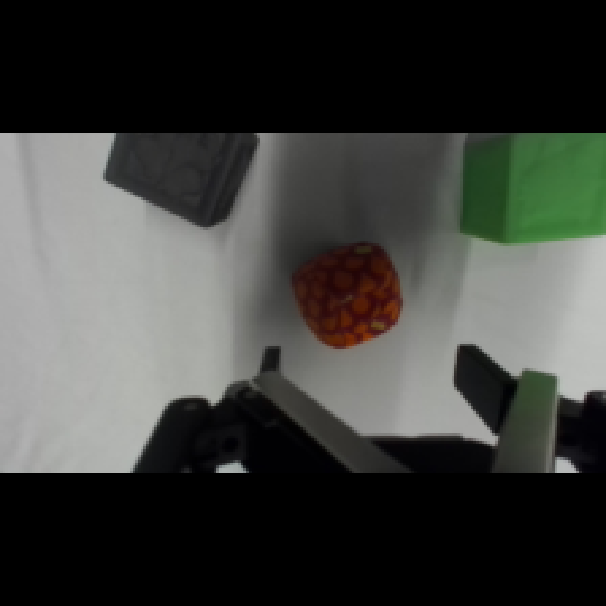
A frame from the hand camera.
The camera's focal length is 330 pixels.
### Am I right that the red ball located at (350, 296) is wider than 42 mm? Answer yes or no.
yes

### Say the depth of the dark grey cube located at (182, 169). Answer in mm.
162 mm

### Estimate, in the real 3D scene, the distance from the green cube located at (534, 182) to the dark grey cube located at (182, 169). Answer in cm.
18.0 cm

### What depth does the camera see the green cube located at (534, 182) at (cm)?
17.0 cm

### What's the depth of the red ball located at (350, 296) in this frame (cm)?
18.8 cm

